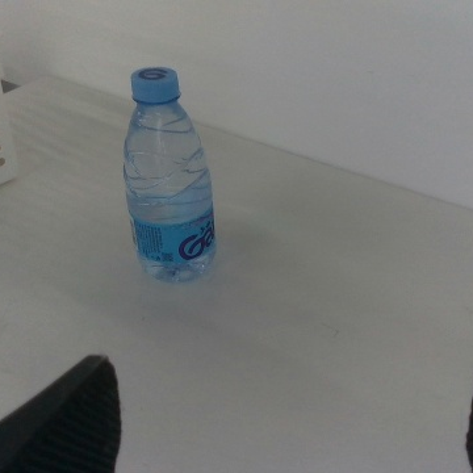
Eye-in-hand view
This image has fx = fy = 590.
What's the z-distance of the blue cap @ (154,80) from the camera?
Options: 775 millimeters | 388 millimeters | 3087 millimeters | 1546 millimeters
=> 388 millimeters
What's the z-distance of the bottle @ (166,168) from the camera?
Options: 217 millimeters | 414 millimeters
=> 414 millimeters
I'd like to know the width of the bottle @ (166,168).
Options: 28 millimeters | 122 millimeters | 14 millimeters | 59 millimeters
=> 59 millimeters
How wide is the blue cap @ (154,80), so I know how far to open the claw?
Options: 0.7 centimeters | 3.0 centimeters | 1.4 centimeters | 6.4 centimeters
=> 3.0 centimeters
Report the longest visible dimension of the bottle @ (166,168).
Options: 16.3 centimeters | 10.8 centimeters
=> 16.3 centimeters
